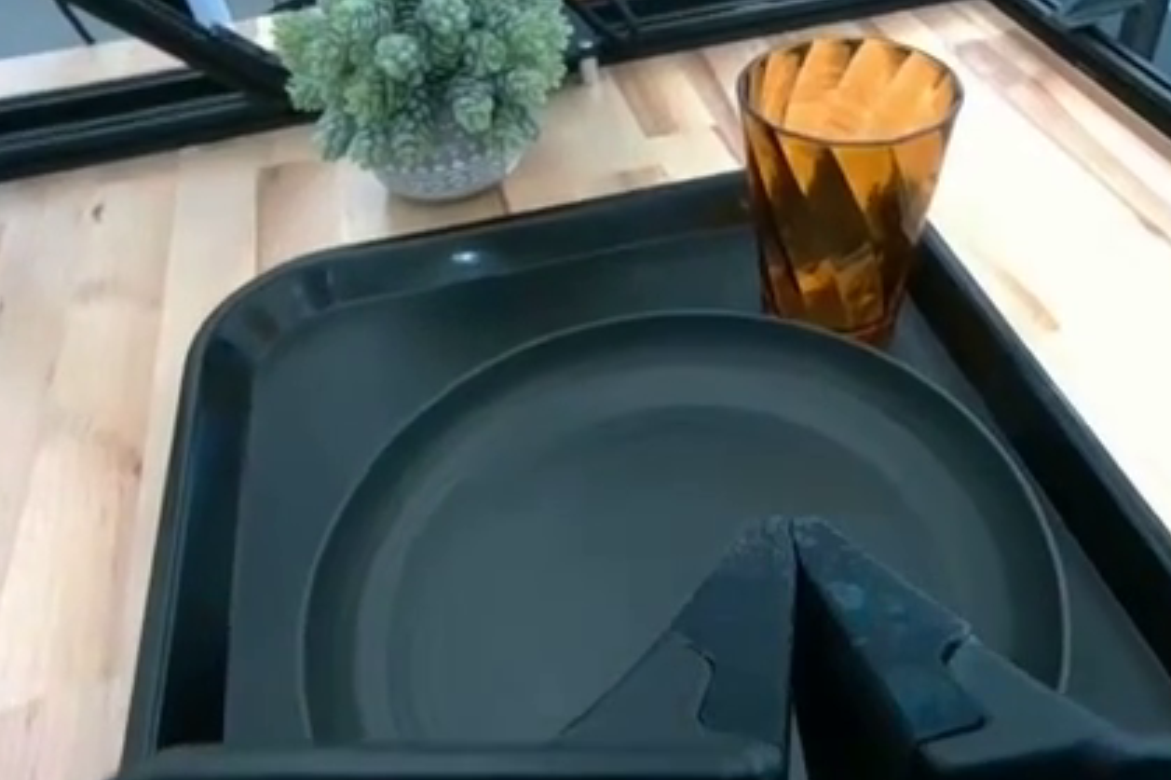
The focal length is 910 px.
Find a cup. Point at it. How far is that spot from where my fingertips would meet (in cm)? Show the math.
Where the fingertips would meet: at (796, 553), depth ~ 10.9 cm
Cup: at (848, 99), depth ~ 40.6 cm
Ahead = object depth - fingertip depth = 40.6 - 10.9 = 29.7 cm
Right of the fingertips ~ 5.2 cm
Down from the fingertips ~ -15.3 cm
Total distance = sqrt(ahead**2 + right**2 + down**2) = sqrt(29.7**2 + 5.2**2 + (-15.3)**2) = 33.8 cm
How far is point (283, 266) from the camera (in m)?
0.447
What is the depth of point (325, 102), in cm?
44.8
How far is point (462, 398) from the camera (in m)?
0.362
